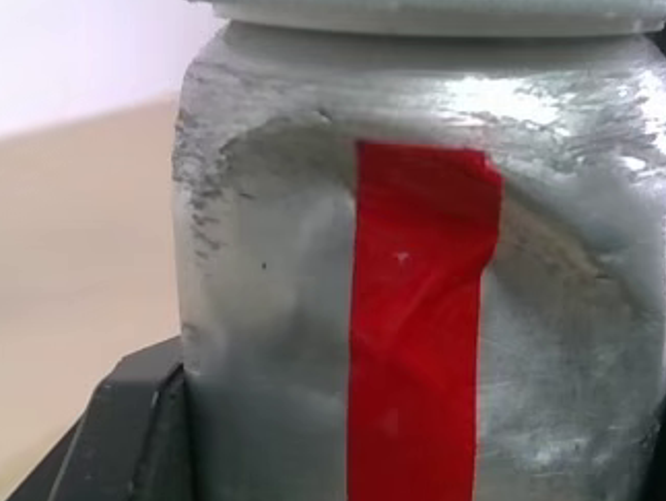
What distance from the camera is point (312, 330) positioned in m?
0.07

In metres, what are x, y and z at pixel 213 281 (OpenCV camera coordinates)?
(-0.011, 0.003, 0.073)

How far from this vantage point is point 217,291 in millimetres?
72

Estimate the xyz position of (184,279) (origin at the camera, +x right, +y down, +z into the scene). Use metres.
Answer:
(-0.014, 0.003, 0.077)

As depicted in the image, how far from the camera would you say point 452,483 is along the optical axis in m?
0.07

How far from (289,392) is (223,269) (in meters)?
0.01

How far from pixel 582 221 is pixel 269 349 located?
28 millimetres

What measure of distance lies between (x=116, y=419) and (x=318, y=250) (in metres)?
0.03

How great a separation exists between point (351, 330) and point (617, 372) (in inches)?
0.93

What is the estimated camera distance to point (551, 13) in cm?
6.3

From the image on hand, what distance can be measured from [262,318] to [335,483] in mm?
16

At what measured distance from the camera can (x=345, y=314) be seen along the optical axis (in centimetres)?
6.6

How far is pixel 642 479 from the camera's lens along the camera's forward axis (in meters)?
0.08

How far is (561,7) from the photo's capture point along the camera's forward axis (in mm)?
62

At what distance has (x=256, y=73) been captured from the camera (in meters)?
0.07

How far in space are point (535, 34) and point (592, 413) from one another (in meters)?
0.03

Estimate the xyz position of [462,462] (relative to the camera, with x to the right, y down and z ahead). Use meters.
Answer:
(0.011, 0.018, 0.068)

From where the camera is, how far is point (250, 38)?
0.07m
